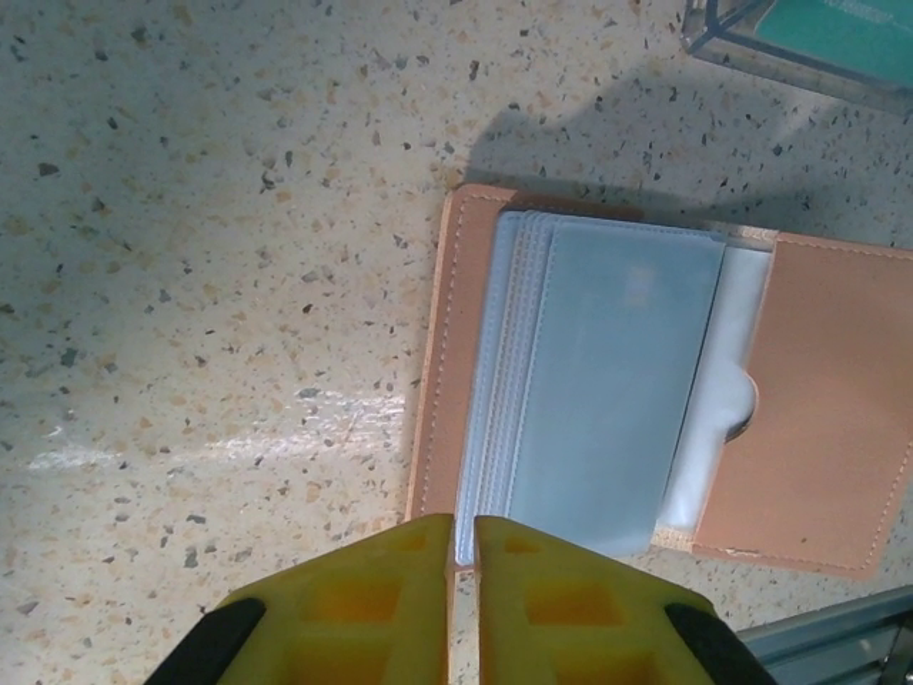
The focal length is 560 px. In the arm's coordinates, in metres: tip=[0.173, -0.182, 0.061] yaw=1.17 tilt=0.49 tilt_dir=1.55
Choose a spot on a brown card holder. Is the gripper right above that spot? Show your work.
Brown card holder: pixel (809, 484)
Going straight down, the gripper lands at: (372, 424)
Offset right in the image ≈ 0.129 m
Offset up in the image ≈ -0.033 m
Image right, in the arm's axes = (cos(yaw), sin(yaw)) = (cos(1.17), sin(1.17)) = (0.390, 0.921)
Image up, in the arm's axes = (-sin(yaw), cos(yaw)) = (-0.921, 0.390)
Move = offset right × image right + offset up × image up = 0.129 × (0.390, 0.921) + (-0.033) × (-0.921, 0.390) = (0.081, 0.106) m
Target = tip + move = (0.173, -0.182) + (0.081, 0.106) = (0.254, -0.076) m
Length of the move = √(0.081² + 0.106²) = 0.133 m
Lined up (within 0.02 m)? 0.133 ≥ 0.02, so no
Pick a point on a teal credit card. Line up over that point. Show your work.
Teal credit card: pixel (863, 36)
Going straight down, the gripper lands at: (372, 424)
Offset right in the image ≈ 0.139 m
Offset up in the image ≈ 0.096 m
Image right, in the arm's axes = (cos(yaw), sin(yaw)) = (cos(1.17), sin(1.17)) = (0.390, 0.921)
Image up, in the arm's axes = (-sin(yaw), cos(yaw)) = (-0.921, 0.390)
Move = offset right × image right + offset up × image up = 0.139 × (0.390, 0.921) + 0.096 × (-0.921, 0.390) = (-0.034, 0.165) m
Target = tip + move = (0.173, -0.182) + (-0.034, 0.165) = (0.139, -0.017) m
Length of the move = √((-0.034)² + 0.165²) = 0.168 m
Lined up before the move (within 0.02 m)? 0.168 ≥ 0.02, so no
